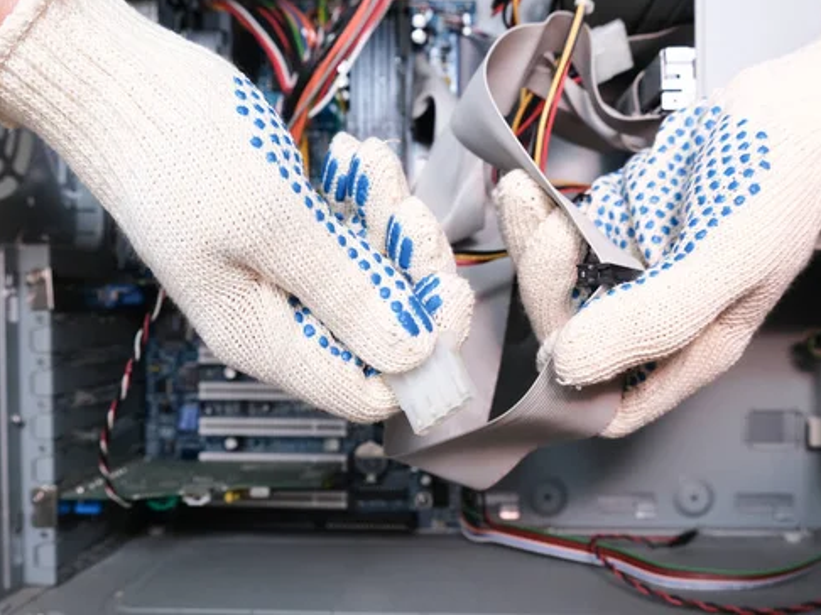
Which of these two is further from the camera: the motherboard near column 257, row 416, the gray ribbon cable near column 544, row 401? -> the motherboard
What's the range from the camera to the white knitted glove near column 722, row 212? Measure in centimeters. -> roughly 33.7 cm
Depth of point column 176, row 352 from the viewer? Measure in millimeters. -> roughly 517 mm
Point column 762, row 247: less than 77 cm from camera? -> yep
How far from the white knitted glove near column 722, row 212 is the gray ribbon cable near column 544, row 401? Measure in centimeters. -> roughly 10.5 cm
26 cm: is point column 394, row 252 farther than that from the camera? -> yep
